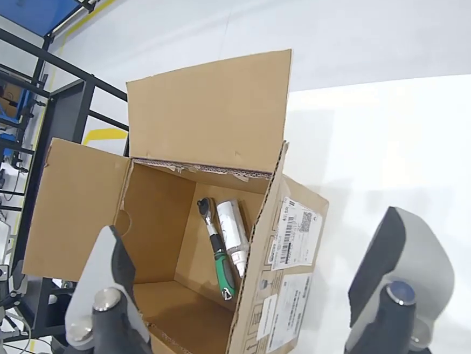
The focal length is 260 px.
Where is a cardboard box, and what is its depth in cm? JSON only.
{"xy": [206, 127], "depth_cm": 33.3}
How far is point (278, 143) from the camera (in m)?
0.271
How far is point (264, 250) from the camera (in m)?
0.265
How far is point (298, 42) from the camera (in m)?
1.233
